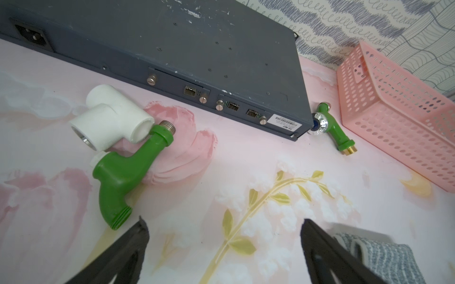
lateral delta fingertips to the green tap at (123, 172)
Use cm. A rough figure will do.
Answer: left: 10 cm
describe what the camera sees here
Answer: A gripper's dark fingertips are over a floral-patterned surface with a flat dark electronics box, two green taps, a white pipe fitting, a pink plastic basket and a folded grey striped cloth.
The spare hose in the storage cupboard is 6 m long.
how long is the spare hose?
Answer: 6 m
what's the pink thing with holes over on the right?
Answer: It's a plastic basket.
Tell me the along-axis distance from the gripper's tips to the green tap at (123, 172). Use cm. A rough figure will do.
Answer: approximately 6 cm
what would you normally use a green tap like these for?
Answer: It's for turning a flow of water on and off.
